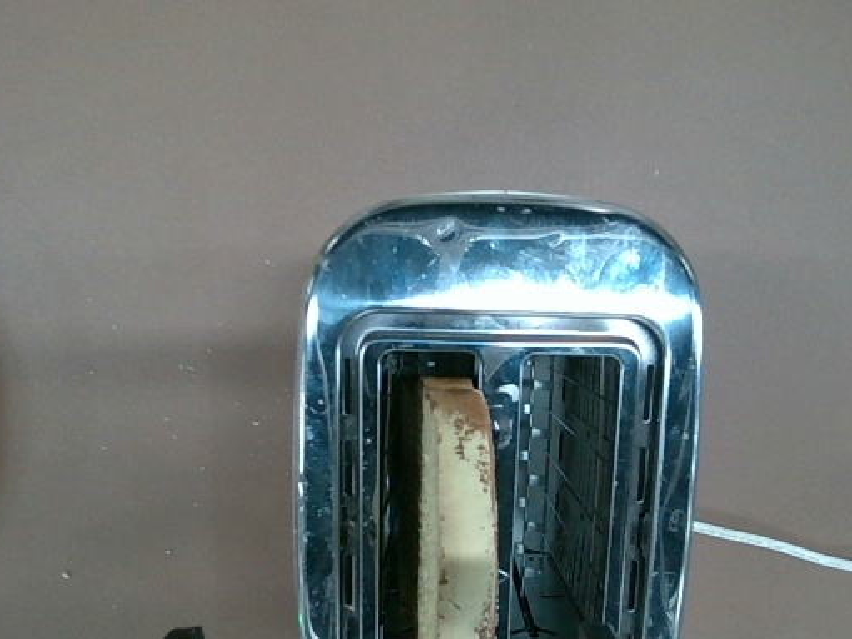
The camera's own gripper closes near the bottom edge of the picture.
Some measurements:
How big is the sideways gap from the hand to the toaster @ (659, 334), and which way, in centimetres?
right 9.3 centimetres

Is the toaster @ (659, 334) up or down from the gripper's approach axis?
up

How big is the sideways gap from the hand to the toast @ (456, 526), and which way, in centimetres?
right 1.7 centimetres

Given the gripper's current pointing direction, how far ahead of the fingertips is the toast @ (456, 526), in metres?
approx. 0.037 metres

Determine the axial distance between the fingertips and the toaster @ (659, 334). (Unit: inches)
approx. 3.1 inches

